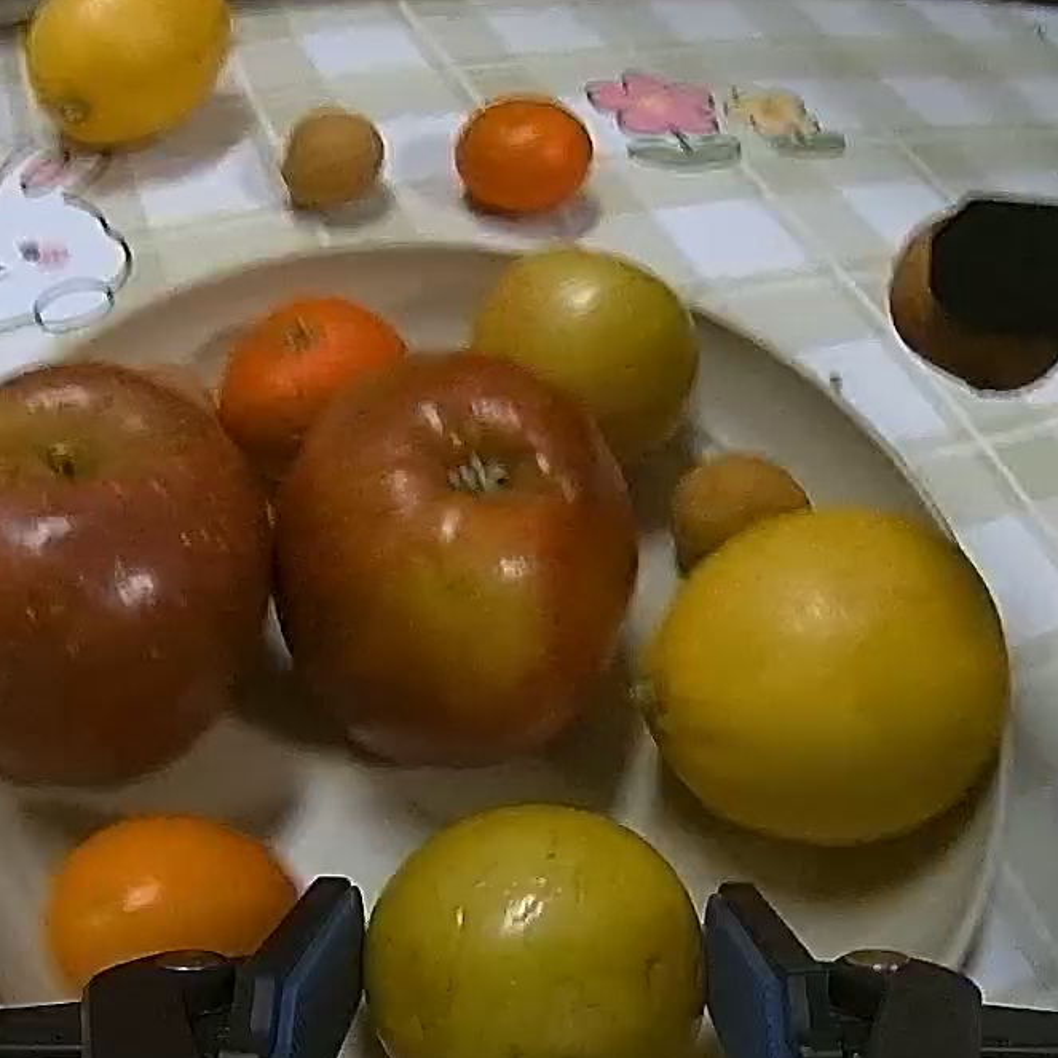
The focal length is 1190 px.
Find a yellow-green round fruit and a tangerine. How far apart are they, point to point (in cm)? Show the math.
Yellow-green round fruit: at (535, 969), depth ≈ 13.1 cm
Tangerine: at (522, 155), depth ≈ 29.0 cm
Gap across the image ≈ 15.9 cm
Depth gap = 29.0 - 13.1 = 15.9 cm
Distance = √(gap across the image² + depth gap²) = √(15.9² + 15.9²) = 22.5 cm
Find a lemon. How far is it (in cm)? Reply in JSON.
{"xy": [128, 43], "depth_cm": 27.3}
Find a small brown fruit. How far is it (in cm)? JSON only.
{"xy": [331, 158], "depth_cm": 28.6}
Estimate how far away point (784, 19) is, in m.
0.408
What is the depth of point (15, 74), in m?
0.326
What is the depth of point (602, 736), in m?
0.209
